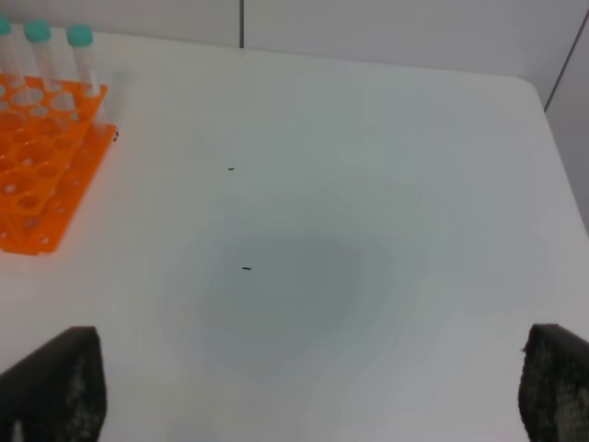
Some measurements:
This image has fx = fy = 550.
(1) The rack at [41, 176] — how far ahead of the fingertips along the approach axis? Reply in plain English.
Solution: 34.2 cm ahead.
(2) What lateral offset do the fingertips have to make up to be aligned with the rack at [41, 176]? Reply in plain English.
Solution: Probably 20.9 cm to the left.
